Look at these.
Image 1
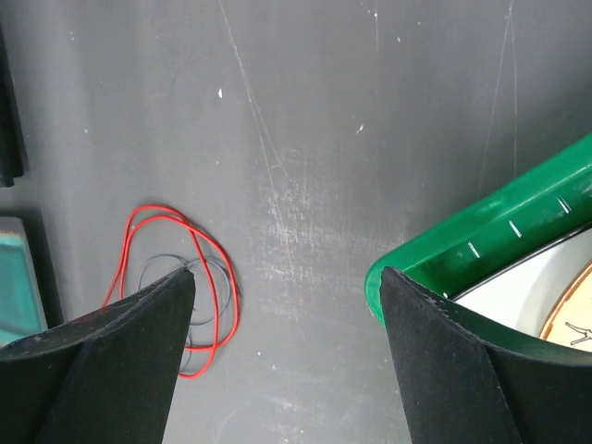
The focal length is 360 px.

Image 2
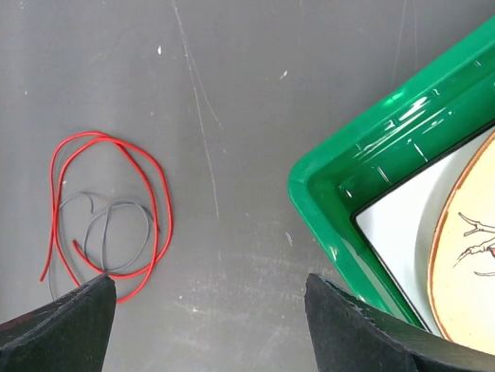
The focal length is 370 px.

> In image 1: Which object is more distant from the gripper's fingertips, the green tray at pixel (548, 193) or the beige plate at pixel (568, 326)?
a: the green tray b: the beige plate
b: the beige plate
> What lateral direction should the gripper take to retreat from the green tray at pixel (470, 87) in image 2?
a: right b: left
b: left
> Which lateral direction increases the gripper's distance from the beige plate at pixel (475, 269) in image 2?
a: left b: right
a: left
